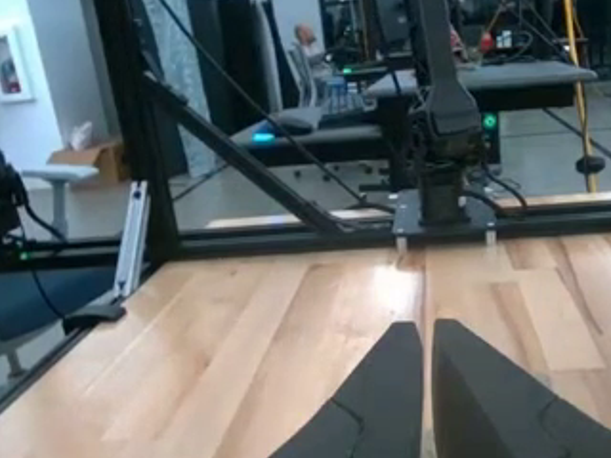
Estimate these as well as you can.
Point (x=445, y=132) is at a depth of 702 mm.
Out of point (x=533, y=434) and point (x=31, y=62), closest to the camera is point (x=533, y=434).
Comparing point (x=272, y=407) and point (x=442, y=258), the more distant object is point (x=442, y=258).
